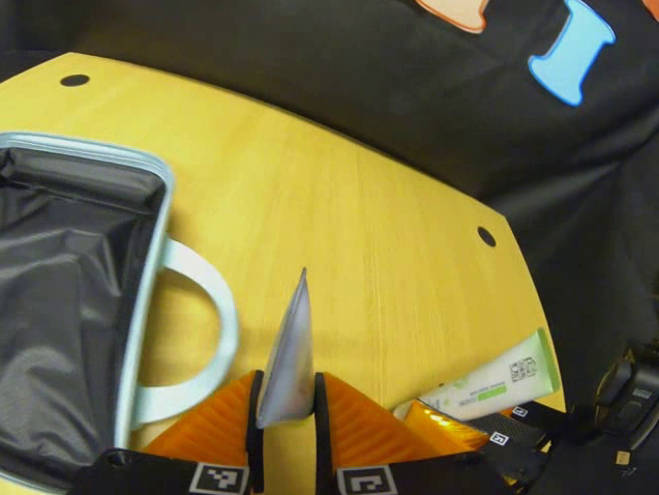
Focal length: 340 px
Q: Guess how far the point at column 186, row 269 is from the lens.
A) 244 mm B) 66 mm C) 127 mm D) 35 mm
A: A
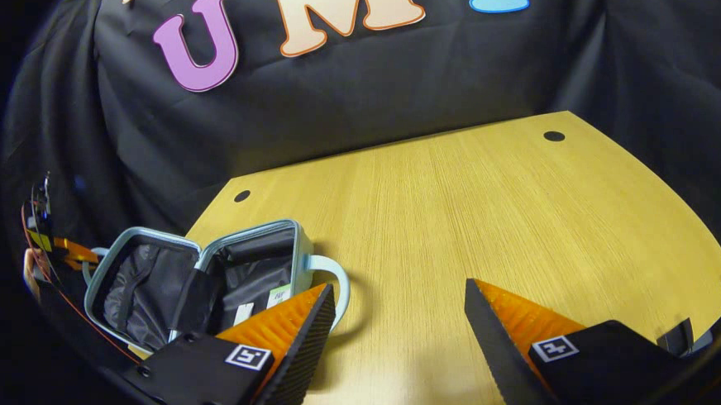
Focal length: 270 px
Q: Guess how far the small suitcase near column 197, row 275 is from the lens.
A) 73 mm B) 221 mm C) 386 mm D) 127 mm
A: C
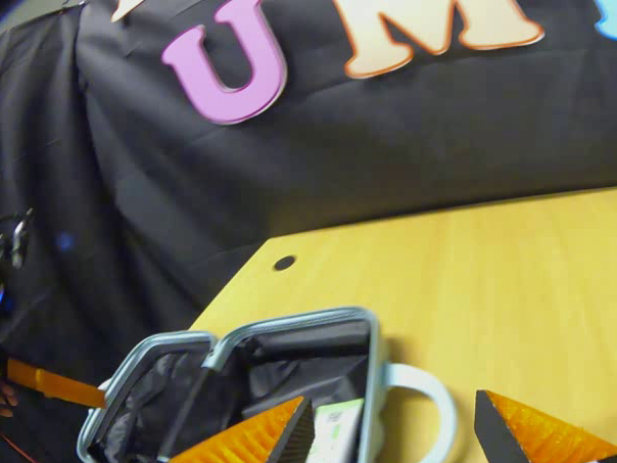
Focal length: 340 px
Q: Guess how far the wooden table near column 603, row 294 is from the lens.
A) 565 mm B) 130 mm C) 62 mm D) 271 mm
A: D
